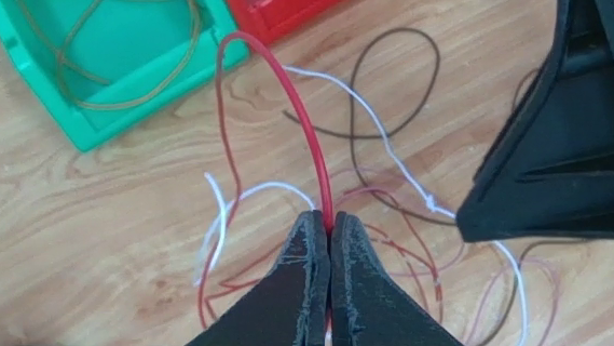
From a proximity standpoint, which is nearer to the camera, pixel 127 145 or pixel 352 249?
pixel 352 249

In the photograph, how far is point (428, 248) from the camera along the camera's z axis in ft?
1.43

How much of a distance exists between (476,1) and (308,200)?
18.3 cm

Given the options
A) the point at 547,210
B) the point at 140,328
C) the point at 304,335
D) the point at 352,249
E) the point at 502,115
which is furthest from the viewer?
the point at 502,115

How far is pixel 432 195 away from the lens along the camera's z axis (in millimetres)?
444

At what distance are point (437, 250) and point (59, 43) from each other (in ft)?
0.93

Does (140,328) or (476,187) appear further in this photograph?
(140,328)

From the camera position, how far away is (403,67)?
1.536 feet

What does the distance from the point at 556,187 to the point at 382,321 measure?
176mm

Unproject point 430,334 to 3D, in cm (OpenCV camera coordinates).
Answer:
(1.5, 1.9, 8.4)

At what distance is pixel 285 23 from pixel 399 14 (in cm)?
8.7

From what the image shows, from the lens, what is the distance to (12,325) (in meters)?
0.43

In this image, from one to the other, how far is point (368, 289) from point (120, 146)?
383 mm

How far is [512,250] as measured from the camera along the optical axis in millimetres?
434

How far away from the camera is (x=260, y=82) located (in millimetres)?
468

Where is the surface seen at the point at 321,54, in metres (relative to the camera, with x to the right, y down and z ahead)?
(0.010, -0.080, 0.472)

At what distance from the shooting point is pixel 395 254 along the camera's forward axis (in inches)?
17.11

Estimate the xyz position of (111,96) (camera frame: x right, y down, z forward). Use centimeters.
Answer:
(-11.4, -4.5, 41.5)

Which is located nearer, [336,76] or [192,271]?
[192,271]

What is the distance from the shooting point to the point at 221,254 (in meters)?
0.44

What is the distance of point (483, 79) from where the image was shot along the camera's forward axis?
1.523 ft

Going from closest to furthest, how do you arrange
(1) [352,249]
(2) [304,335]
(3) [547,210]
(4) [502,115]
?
(2) [304,335] < (1) [352,249] < (3) [547,210] < (4) [502,115]

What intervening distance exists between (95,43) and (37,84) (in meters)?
0.09
